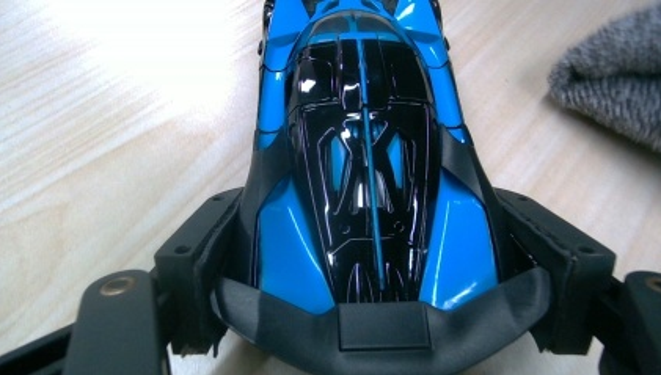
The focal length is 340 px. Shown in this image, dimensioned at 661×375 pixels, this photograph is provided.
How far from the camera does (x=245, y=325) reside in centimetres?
6.1

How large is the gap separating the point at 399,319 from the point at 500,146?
3.76 inches

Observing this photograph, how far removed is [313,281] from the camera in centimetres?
6.9

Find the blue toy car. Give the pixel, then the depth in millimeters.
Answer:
(363, 148), 77 millimeters

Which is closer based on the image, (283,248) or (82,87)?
(283,248)

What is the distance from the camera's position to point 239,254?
0.07m

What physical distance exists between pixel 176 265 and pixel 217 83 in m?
0.10

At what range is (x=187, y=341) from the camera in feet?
0.22

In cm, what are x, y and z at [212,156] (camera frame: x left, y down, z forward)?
(4.4, -1.2, 12.6)

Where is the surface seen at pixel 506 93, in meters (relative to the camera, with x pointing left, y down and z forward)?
(-0.073, -0.039, 0.142)

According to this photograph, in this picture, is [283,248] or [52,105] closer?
[283,248]

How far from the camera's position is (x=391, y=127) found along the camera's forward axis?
79mm

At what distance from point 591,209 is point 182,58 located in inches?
6.77

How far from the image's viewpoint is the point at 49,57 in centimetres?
15.2

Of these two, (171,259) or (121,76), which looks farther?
(121,76)

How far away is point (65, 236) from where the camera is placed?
0.11m

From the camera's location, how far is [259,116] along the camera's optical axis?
0.299 ft

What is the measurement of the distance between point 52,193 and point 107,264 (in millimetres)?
37
